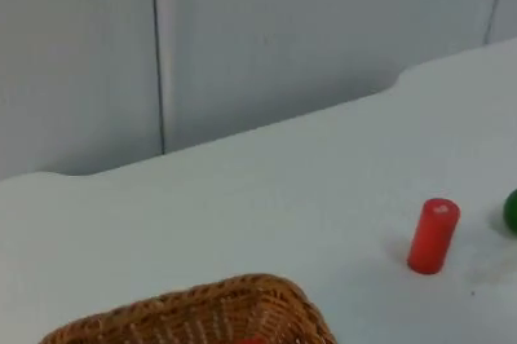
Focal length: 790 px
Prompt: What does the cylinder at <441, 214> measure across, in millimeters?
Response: 28 millimeters

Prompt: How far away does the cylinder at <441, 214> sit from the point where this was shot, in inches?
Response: 24.0 inches

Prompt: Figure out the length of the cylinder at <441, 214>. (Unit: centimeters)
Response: 6.5 centimeters

